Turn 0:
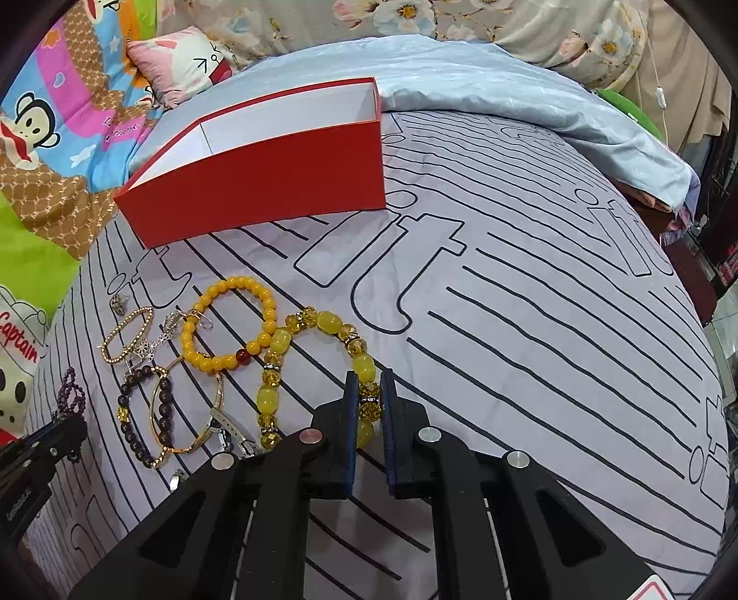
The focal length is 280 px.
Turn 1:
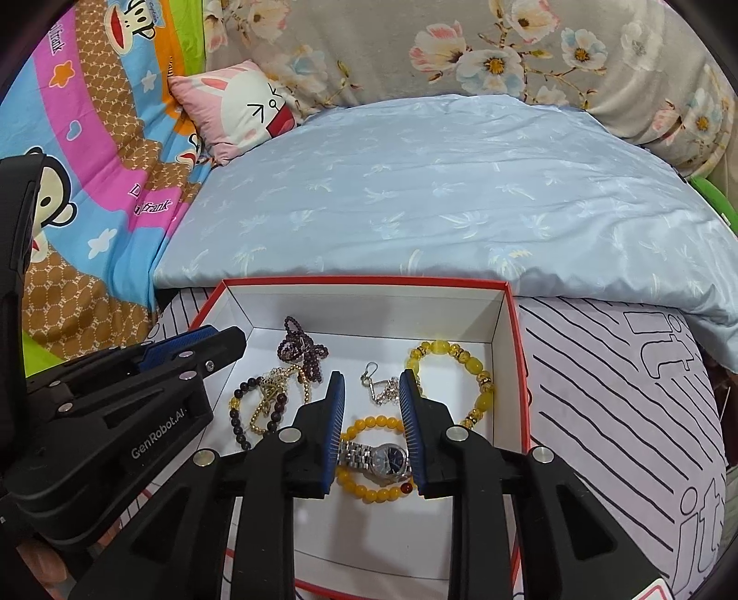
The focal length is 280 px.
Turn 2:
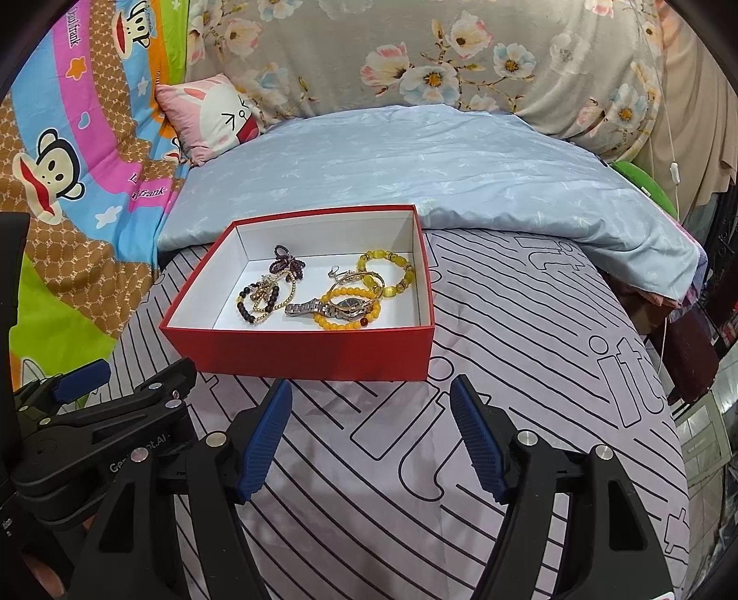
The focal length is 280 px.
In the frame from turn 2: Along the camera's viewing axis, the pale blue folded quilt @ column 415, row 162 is 495 millimeters out.
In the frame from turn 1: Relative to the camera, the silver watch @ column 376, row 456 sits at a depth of 165 millimeters.
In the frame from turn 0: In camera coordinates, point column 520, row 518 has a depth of 44 millimeters.
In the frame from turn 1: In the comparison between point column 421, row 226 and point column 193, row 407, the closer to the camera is point column 193, row 407.
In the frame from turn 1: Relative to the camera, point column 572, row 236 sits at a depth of 234 millimeters.
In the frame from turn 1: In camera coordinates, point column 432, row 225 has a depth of 273 millimeters.
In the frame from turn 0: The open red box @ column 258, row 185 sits 170 millimeters from the camera.
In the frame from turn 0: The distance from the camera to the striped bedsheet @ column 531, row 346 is 128 millimeters.
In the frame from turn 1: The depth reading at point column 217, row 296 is 220 millimeters.
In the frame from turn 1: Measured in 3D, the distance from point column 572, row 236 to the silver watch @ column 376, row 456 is 274 millimeters.
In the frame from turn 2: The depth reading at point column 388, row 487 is 170 millimeters.
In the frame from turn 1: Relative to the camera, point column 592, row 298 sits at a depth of 209 millimeters.
